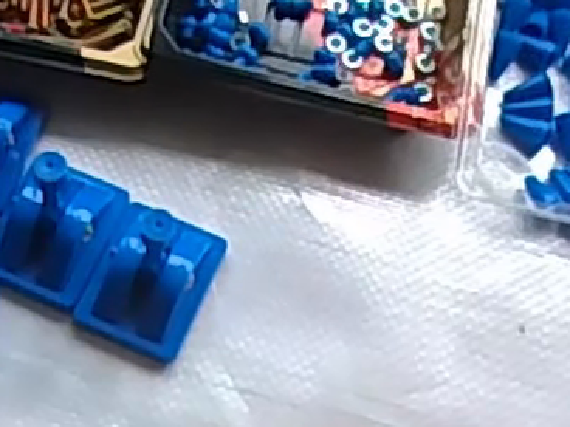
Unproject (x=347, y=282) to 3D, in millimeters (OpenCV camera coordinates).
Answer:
(19, 22, 357)

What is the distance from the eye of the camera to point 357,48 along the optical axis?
395 millimetres

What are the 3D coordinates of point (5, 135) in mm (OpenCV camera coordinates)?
(-88, -25, 349)

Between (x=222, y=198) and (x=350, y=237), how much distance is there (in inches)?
1.70

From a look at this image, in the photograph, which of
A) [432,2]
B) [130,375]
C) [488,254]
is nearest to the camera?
[130,375]

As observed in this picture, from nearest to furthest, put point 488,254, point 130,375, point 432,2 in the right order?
point 130,375 → point 488,254 → point 432,2

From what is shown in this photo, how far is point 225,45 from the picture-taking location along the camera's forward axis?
15.15 inches

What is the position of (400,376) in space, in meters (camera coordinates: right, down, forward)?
(0.034, 0.049, 0.344)

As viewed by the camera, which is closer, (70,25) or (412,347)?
(412,347)

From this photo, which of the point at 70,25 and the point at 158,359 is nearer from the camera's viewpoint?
the point at 158,359

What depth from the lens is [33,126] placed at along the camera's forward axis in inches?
14.25

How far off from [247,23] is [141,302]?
112 millimetres

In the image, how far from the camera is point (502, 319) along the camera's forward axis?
0.359 meters

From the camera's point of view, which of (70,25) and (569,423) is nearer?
(569,423)

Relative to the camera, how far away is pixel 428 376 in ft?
1.132

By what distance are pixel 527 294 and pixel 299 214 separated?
2.98 inches

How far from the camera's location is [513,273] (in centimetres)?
36.8

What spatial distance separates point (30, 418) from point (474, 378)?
0.133 meters

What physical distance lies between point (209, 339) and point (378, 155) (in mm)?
87

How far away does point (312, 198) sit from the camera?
1.217ft

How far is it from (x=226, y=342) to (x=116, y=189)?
0.061 meters

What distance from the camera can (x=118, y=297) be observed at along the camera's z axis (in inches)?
13.18

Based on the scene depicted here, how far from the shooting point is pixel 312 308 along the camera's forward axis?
0.352 m
